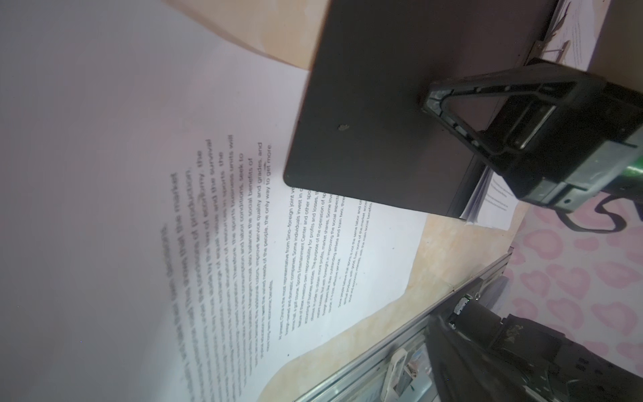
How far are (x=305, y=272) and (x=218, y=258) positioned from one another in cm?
6.8

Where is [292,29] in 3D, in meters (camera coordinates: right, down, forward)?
(-0.010, -0.075, 0.106)

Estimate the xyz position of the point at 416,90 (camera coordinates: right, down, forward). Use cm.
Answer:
(7.6, -7.6, 16.6)

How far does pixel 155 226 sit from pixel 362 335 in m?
0.246

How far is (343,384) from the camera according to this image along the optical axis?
0.898 ft

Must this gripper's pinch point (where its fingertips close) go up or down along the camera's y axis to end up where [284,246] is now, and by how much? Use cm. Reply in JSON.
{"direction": "up", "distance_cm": 2.3}

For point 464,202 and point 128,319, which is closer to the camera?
point 128,319

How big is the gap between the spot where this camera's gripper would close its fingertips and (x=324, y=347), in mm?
152

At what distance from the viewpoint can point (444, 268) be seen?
0.344 meters

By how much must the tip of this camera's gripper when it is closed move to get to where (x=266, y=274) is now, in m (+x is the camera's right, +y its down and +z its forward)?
(-0.030, -0.006, 0.053)

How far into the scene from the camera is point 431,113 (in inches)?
6.82

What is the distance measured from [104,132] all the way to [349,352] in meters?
0.281

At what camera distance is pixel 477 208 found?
0.959 ft

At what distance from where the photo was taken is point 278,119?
11.6 centimetres

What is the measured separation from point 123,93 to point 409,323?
0.390 metres

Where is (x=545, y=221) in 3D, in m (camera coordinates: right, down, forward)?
(0.575, 0.049, 0.557)

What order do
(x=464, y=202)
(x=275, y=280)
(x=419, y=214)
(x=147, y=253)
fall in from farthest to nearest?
(x=464, y=202)
(x=419, y=214)
(x=275, y=280)
(x=147, y=253)

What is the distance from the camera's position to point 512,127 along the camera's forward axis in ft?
0.501

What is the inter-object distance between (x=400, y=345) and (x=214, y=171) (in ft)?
1.219

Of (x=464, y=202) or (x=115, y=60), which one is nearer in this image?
(x=115, y=60)

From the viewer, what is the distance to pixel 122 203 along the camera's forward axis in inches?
3.60

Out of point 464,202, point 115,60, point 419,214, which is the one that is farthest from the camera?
point 464,202

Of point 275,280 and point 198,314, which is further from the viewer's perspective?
point 275,280

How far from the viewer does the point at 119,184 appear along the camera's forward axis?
0.089 metres

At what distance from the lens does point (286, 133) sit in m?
0.122

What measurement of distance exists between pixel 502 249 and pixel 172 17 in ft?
2.282

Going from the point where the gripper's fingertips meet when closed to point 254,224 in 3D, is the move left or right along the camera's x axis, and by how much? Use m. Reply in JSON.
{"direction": "left", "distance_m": 0.034}
